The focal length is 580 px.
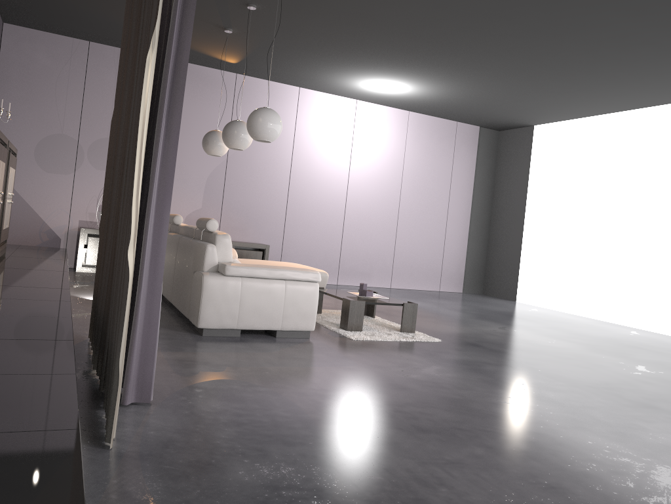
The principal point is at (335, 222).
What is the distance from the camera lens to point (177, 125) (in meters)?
2.56

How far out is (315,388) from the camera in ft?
10.4

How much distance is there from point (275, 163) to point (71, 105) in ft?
9.49

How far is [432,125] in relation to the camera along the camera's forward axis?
32.8 ft

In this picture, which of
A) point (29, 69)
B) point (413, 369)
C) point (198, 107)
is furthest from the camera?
point (198, 107)

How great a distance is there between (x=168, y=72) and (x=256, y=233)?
626cm

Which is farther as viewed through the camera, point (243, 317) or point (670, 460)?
point (243, 317)

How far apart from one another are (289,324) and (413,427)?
1928 mm

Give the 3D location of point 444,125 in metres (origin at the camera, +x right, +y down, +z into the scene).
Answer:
(1.90, -1.70, 10.11)

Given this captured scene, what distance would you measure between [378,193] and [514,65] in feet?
11.3

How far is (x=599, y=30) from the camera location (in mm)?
5458

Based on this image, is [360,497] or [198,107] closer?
[360,497]

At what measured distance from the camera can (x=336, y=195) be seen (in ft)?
30.4

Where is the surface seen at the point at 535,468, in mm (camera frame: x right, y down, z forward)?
(807, 988, 2339)

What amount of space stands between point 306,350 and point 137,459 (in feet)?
7.10

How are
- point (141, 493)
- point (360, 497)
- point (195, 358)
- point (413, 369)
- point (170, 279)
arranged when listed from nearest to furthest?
point (141, 493) → point (360, 497) → point (195, 358) → point (413, 369) → point (170, 279)

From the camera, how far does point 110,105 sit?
7.80m

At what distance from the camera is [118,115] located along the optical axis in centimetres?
344

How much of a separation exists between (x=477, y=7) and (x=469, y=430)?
12.8 ft

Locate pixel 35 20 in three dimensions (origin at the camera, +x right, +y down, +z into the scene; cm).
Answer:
(-361, -245, 699)

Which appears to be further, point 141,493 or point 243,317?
point 243,317

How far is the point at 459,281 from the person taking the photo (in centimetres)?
1036

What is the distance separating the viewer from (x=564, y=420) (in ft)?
10.0
